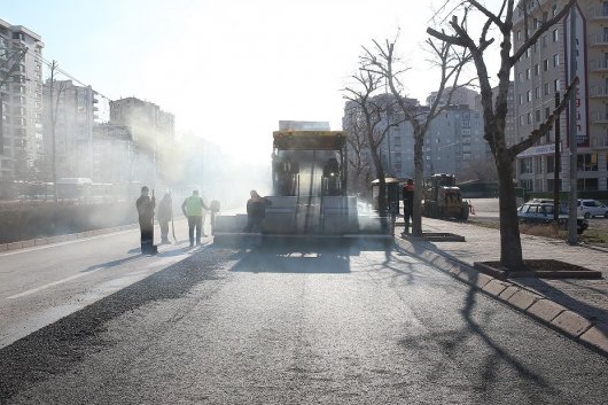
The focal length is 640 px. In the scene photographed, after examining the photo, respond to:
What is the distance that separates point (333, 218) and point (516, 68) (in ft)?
201

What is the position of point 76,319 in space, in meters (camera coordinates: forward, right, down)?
(7.31, -2.65, 1.36)

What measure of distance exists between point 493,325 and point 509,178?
4.87 meters

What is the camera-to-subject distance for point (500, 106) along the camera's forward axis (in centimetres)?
1178

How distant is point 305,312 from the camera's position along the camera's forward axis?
798 cm

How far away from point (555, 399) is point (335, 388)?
1.57 meters

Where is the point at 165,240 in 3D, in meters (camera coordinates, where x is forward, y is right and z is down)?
(20.78, -4.56, 1.24)

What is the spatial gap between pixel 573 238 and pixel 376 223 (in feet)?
18.7

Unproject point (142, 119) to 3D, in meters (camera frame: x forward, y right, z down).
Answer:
(66.92, -17.20, -8.81)

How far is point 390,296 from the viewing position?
946cm

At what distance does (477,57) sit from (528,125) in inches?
2426

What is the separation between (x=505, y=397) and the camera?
4.66 m

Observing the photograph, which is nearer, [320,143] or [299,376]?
[299,376]

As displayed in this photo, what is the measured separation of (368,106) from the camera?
38.9 m

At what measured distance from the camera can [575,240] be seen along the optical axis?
1883cm

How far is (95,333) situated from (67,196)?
5377 centimetres

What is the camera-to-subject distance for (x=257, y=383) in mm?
4914

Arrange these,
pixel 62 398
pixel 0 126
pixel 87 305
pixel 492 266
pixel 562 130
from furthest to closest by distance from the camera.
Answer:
pixel 562 130
pixel 0 126
pixel 492 266
pixel 87 305
pixel 62 398

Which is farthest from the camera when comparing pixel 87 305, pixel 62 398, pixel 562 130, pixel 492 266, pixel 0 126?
pixel 562 130

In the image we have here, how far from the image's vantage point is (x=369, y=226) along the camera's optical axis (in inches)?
737

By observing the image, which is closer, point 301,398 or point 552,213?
point 301,398

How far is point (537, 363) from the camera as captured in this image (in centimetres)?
572

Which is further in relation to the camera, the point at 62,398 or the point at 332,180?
the point at 332,180
